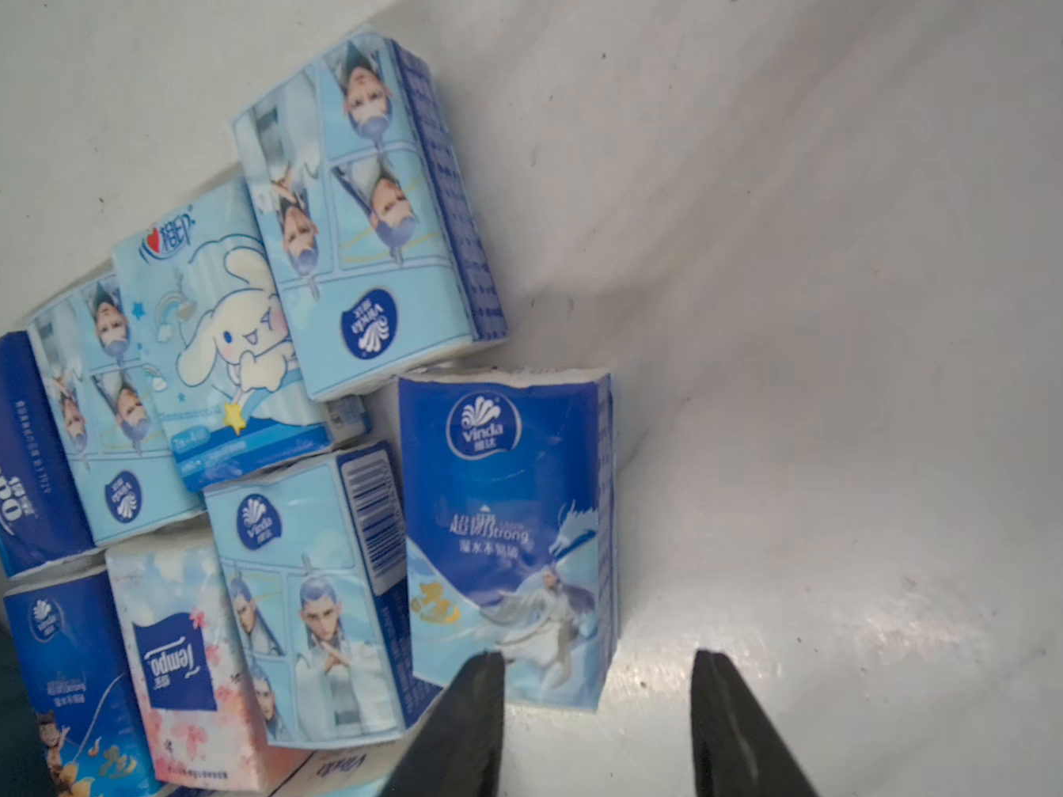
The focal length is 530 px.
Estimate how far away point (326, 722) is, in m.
0.147
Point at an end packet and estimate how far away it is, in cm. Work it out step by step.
Location: (514, 537)
Opposite edges: (505, 372), (512, 698)
Size in the image = √((512 − 505)² + (698 − 372)²) = 326 px
Real size ≈ 6.7 cm
Distance from the camera = focal length × real size / size in the image = 530 × 6.7 / 326 = 10.9 cm
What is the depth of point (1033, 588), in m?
0.117
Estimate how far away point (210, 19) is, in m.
0.173
